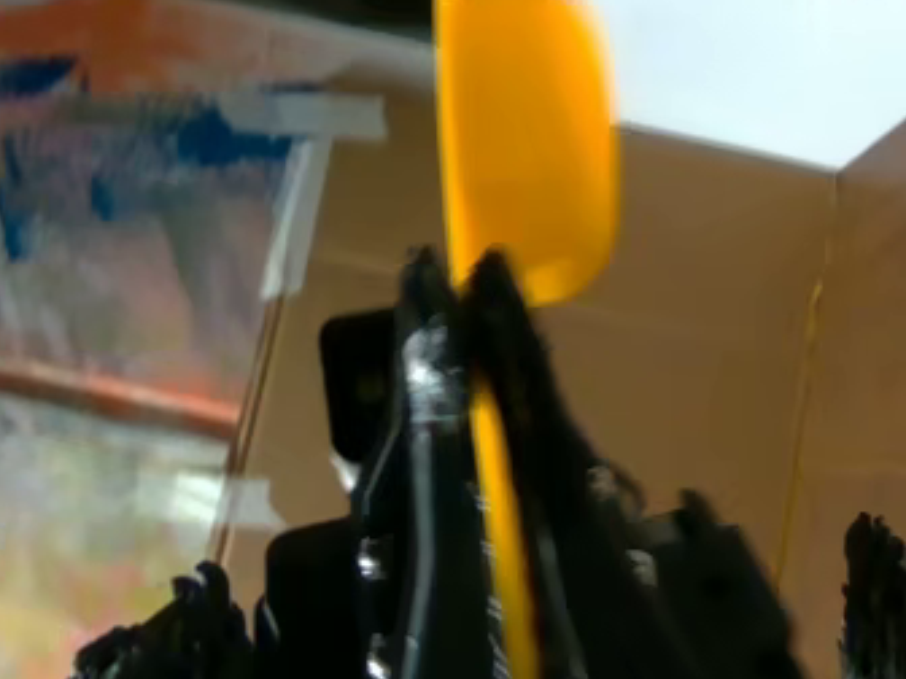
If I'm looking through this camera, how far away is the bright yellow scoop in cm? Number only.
15.5
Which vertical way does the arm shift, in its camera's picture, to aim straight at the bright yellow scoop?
up
